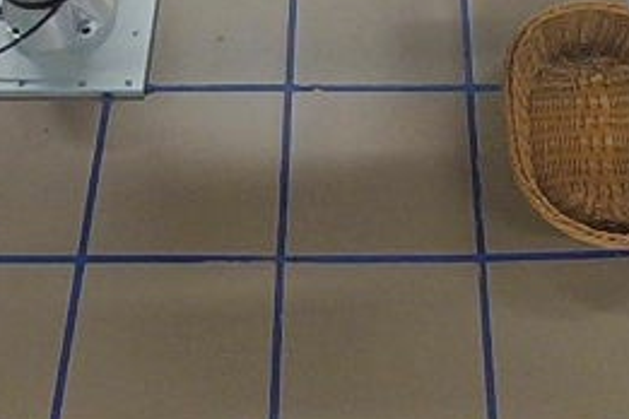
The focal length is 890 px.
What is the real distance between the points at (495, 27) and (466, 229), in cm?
30.7
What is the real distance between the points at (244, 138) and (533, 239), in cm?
38.7
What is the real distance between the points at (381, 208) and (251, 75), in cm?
26.0
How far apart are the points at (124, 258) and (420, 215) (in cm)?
36.1
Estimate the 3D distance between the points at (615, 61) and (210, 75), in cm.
54.1
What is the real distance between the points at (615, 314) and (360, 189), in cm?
33.9
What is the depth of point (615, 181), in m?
1.090
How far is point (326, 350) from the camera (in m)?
1.010
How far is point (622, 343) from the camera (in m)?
1.009
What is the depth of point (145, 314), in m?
1.034
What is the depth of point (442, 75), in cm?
119.3
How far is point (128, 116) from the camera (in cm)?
116.6
